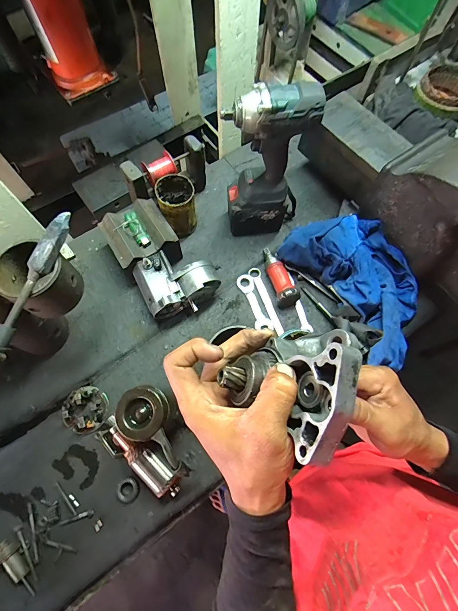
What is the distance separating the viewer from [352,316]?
0.587 meters

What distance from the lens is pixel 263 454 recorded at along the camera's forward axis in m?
0.212

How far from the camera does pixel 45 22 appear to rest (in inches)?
22.04

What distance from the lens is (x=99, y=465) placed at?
21.21 inches

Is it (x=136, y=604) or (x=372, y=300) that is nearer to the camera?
(x=372, y=300)

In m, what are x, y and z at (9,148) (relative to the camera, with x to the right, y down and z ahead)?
(-1.567, -1.118, 2.202)

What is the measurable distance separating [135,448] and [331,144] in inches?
26.47

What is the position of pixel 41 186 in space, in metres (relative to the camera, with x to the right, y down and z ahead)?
(-0.767, -0.485, 1.262)

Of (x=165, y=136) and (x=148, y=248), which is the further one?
(x=165, y=136)

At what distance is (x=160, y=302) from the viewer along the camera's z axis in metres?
0.555

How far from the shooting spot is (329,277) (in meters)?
0.607

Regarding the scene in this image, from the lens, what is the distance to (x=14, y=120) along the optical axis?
209.2 cm

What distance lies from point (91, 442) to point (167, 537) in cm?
93.4

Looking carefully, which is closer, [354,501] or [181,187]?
[354,501]

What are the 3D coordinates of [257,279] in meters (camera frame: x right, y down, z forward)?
(0.061, -0.054, 0.655)

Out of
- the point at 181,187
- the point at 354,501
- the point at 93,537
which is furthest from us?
the point at 181,187

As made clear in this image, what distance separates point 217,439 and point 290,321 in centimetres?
42.2

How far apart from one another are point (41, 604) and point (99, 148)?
143.2 cm

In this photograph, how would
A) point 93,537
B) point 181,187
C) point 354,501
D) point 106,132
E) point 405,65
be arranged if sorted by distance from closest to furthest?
point 354,501 → point 93,537 → point 181,187 → point 405,65 → point 106,132

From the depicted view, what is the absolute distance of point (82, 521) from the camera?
20.10 inches

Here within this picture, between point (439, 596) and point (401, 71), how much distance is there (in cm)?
104.2

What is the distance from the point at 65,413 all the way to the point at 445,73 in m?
1.157

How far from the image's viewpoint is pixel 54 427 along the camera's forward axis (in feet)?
1.824
